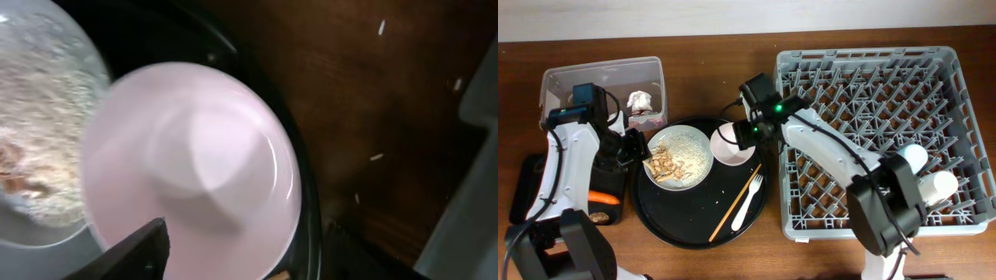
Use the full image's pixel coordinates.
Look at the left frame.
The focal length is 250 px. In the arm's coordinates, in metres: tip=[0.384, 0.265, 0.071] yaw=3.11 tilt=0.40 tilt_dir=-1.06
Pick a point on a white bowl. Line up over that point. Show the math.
White bowl: pixel (195, 162)
Where the gripper would land: (270, 185)
Gap right in the picture ≈ -0.053 m
Gap up in the picture ≈ 0.011 m
Picture right, in the arm's axes = (cos(yaw), sin(yaw)) = (cos(3.11), sin(3.11)) = (-1.000, 0.032)
Picture up, in the arm's axes = (-sin(yaw), cos(yaw)) = (-0.032, -1.000)
Move = gap right * picture right + gap up * picture up = -0.053 * (-1.000, 0.032) + 0.011 * (-0.032, -1.000) = (0.053, -0.013) m
Goal = tip + move = (0.384, 0.265) + (0.053, -0.013) = (0.437, 0.252) m
Length of the move = sqrt(0.053^2 + (-0.013)^2) = 0.055 m
Lined up to begin with (within 0.02 m)? 0.055 >= 0.02, so no
